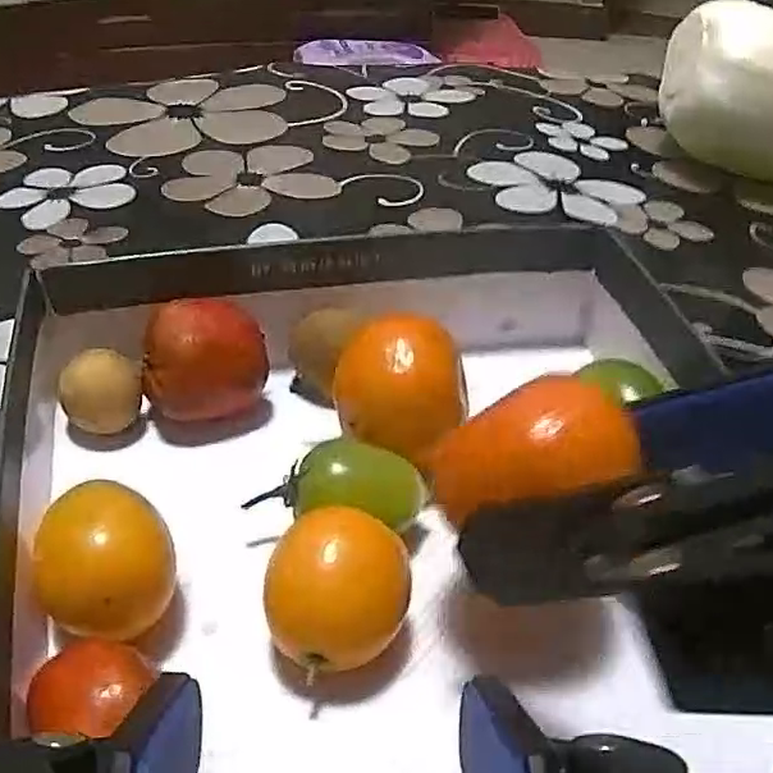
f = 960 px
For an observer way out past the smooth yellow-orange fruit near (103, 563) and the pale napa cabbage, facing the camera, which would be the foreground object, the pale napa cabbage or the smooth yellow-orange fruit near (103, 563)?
The pale napa cabbage
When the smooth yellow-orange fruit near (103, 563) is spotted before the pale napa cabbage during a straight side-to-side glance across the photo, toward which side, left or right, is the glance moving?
Right
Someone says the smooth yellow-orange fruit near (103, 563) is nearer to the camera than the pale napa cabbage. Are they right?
Yes
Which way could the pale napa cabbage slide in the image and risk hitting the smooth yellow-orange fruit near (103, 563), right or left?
Left
